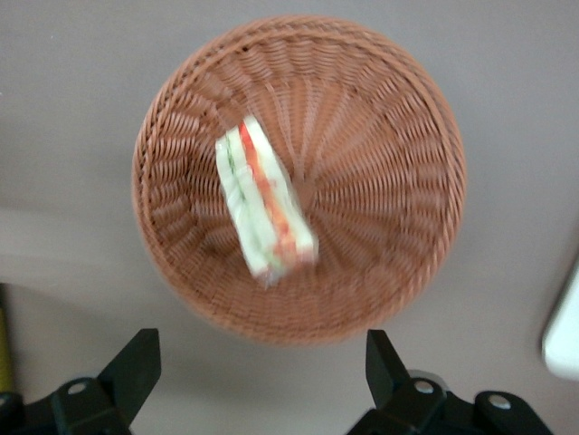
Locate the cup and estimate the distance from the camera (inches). I'd need a view that shows the cup, and this one doesn't.
